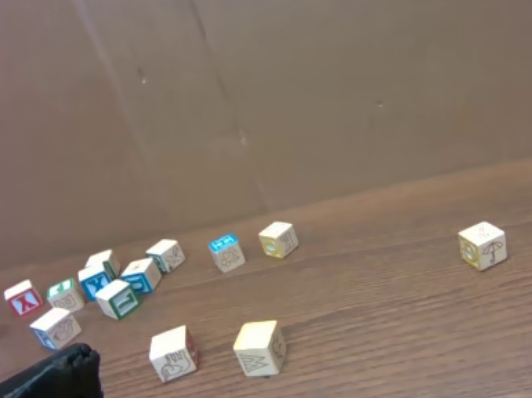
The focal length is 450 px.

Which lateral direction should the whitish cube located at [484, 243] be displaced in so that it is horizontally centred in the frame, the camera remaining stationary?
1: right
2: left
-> 2
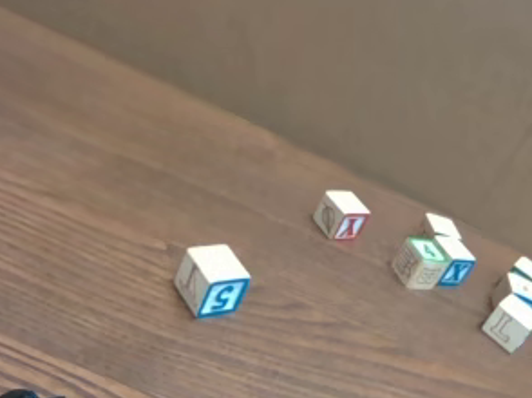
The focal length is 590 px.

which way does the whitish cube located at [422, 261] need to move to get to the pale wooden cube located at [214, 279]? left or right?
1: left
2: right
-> 1
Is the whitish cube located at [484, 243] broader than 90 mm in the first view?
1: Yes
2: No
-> 2
